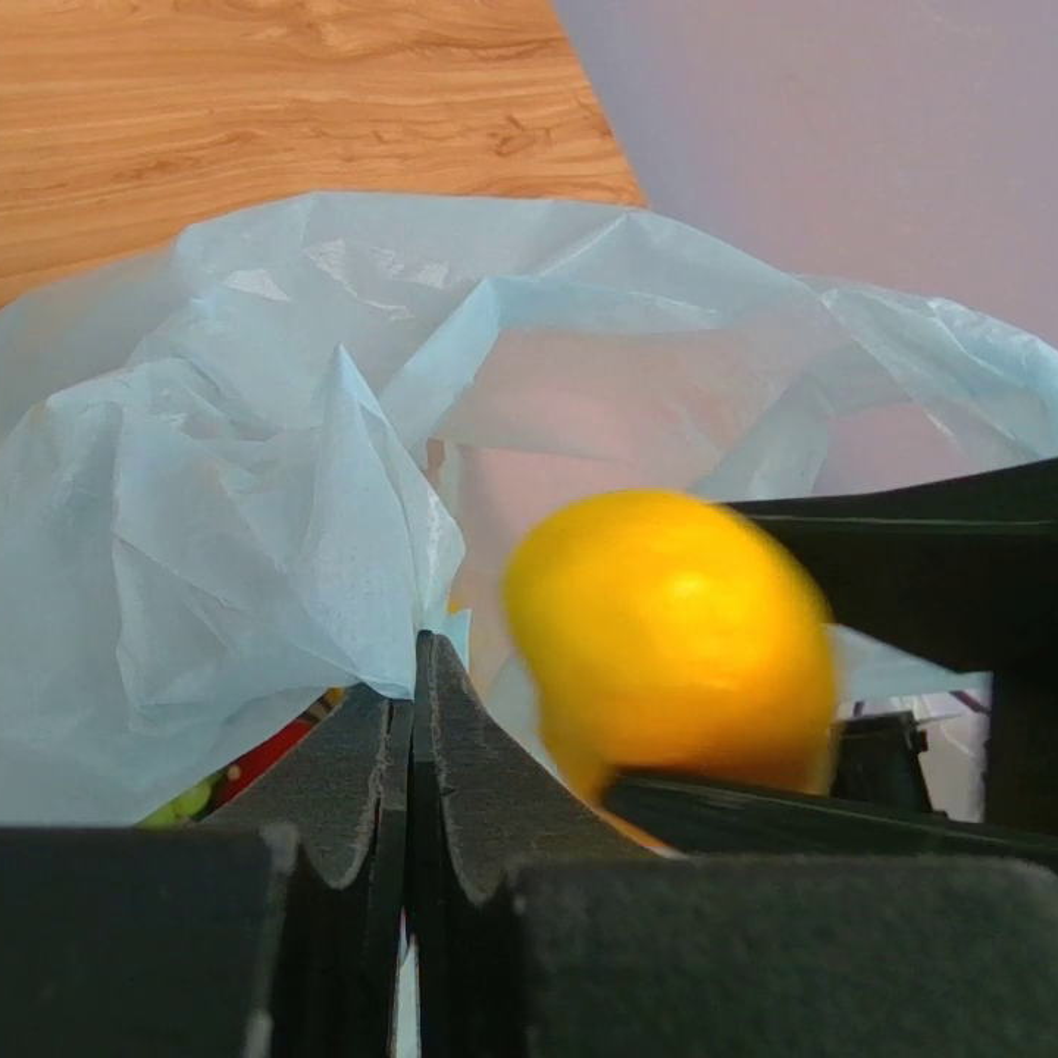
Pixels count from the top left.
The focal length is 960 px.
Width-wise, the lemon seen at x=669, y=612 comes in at 2.1 inches.
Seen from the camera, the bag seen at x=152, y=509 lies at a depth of 6.8 inches.
